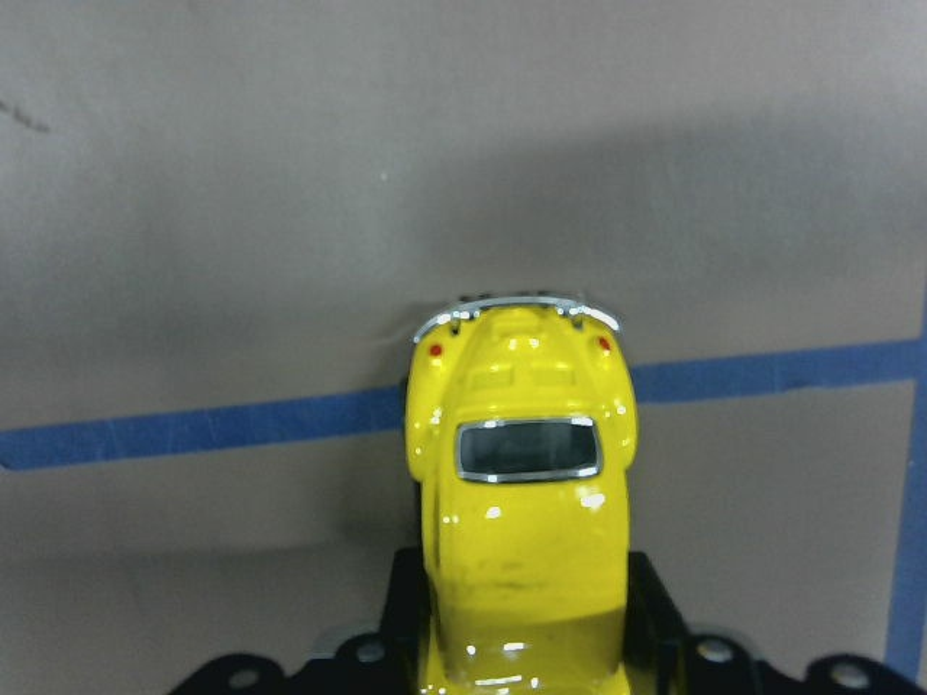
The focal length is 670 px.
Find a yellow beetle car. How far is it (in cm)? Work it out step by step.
Position in the image: (523, 409)
Edges: (422, 494), (626, 494)
Apparent size = 626 − 422 = 204 px
Real size ≈ 4.0 cm
Depth = focal length × real size ÷ apparent size = 670 × 4.0 ÷ 204 = 13.1 cm
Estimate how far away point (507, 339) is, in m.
0.13
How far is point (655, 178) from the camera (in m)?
0.14
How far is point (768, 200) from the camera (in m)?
0.14
